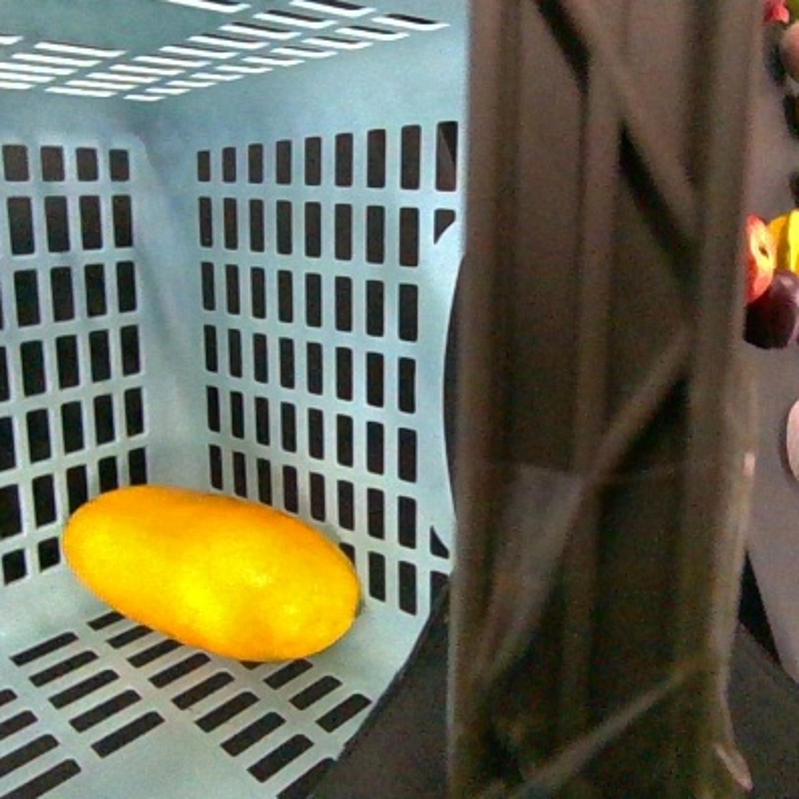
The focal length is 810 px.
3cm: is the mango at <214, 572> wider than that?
yes
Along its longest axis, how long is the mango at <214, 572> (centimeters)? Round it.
13cm
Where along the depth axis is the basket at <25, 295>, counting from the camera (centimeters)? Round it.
32cm
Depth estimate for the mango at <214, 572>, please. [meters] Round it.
0.30m
